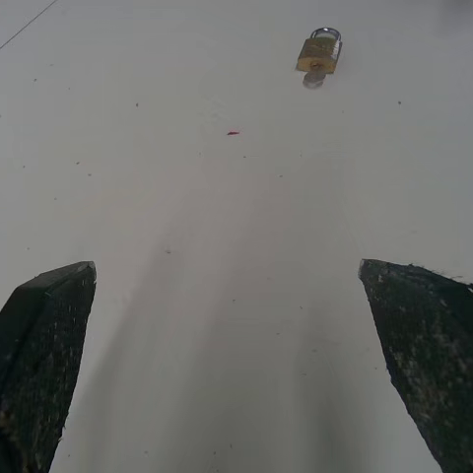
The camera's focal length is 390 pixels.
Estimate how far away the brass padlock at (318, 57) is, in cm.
24.6
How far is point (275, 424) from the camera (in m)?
0.136
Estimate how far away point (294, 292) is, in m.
0.166
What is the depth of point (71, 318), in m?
0.084
